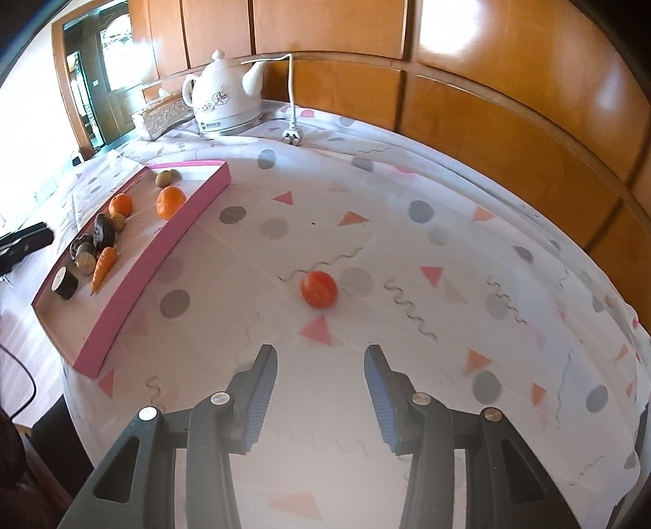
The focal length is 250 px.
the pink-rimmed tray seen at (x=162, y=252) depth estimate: 9 inches
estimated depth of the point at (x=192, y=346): 7 inches
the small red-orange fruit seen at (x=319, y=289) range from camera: 8 inches
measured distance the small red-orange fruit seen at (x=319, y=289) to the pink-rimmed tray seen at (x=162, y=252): 7 inches
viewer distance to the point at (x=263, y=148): 13 inches
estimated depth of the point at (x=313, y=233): 10 inches
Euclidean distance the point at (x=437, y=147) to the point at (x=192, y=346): 17 inches
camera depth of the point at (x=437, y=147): 13 inches
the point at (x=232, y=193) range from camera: 12 inches
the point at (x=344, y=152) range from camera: 14 inches
